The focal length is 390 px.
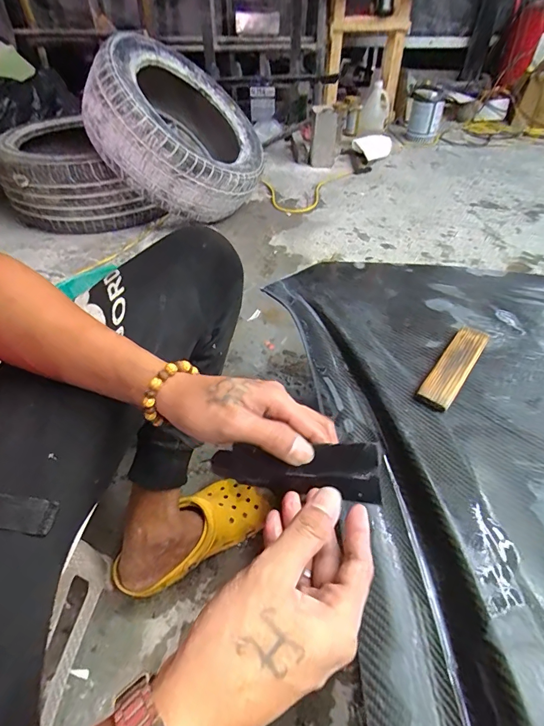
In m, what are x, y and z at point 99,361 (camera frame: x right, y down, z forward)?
(-0.145, -0.001, 0.325)

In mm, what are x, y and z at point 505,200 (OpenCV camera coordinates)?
(1023, -711, 1693)

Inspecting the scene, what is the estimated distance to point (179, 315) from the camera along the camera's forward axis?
0.44 m

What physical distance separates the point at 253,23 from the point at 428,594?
2.54 metres

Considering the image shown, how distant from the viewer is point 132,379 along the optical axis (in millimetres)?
318

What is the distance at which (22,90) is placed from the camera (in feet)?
5.56

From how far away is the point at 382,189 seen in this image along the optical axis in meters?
1.71

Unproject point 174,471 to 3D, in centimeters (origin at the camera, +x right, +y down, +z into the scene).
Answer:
(-12.9, 14.4, 51.0)

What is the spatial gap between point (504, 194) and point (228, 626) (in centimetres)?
203.3

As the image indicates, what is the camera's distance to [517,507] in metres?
0.35

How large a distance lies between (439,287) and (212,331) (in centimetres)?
38.6

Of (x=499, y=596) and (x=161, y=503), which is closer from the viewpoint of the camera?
(x=499, y=596)

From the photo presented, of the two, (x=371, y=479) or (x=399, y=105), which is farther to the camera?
(x=399, y=105)

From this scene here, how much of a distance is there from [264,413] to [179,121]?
1606mm

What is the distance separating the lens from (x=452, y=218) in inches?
63.54

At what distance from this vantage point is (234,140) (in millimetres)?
1482

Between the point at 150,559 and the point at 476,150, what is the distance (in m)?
2.44

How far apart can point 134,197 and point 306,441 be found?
1310 millimetres

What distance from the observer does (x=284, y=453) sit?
0.940 feet

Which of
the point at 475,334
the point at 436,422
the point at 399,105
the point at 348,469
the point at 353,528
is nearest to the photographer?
the point at 353,528

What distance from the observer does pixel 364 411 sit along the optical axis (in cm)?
44.9

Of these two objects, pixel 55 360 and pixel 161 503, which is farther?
pixel 161 503

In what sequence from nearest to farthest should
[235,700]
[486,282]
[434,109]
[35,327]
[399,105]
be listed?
[235,700]
[35,327]
[486,282]
[434,109]
[399,105]
